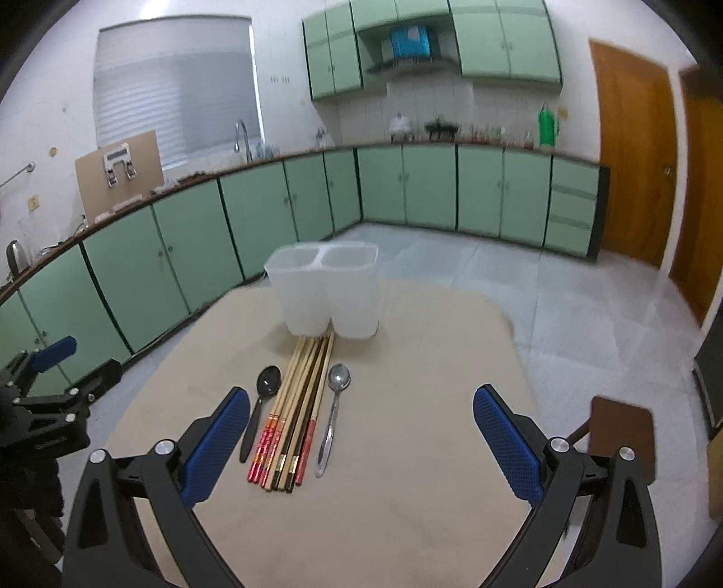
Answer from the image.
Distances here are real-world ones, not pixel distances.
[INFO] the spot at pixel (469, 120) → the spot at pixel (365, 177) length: 1.14 m
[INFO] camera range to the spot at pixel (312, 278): 0.35 m
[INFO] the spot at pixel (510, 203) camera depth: 1.74 m
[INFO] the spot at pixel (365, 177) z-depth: 2.35 m
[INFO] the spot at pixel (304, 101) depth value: 2.20 m
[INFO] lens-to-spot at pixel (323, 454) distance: 0.25 m
